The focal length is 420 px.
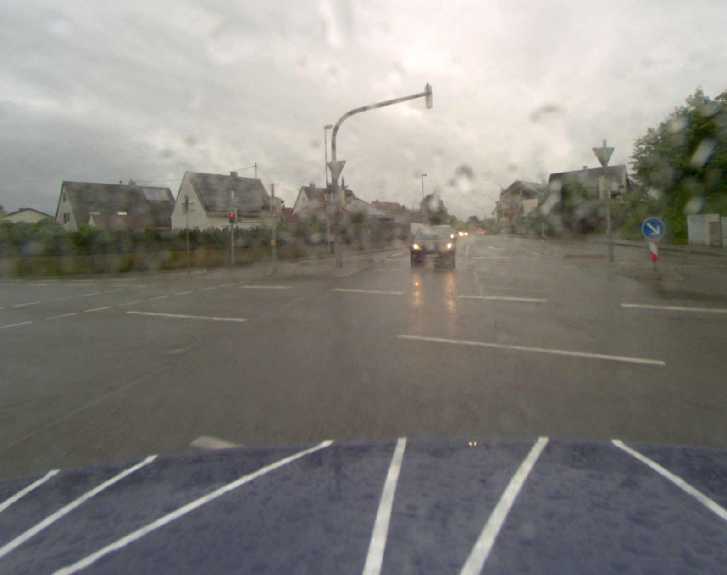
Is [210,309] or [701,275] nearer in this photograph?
[210,309]

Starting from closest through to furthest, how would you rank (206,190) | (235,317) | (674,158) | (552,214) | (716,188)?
(235,317)
(716,188)
(674,158)
(552,214)
(206,190)

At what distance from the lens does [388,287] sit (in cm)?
1098

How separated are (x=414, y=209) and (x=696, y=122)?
158ft

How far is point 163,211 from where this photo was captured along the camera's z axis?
6118cm

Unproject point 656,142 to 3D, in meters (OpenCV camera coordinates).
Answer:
(20.41, -9.99, 26.08)

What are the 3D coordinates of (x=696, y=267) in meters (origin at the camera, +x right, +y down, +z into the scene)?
(10.70, -0.61, 12.45)

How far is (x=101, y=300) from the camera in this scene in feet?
39.7

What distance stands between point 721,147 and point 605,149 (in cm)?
1598

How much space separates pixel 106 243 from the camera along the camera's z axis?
2367cm

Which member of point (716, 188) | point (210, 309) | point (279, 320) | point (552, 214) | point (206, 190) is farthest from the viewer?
point (206, 190)

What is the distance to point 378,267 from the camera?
52.4ft

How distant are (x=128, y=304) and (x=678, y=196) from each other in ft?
100

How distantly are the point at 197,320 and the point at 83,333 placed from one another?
1791mm

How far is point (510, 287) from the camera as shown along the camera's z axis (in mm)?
10265

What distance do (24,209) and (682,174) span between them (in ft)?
258

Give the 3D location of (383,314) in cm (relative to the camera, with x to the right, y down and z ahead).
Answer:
(41, 47, 788)

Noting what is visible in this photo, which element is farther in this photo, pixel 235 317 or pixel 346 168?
pixel 346 168

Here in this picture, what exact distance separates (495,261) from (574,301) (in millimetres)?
8465

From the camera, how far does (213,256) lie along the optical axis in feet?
78.2

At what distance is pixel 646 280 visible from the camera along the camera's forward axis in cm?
999

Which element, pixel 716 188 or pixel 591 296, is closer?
pixel 591 296

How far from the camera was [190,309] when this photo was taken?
9.52m
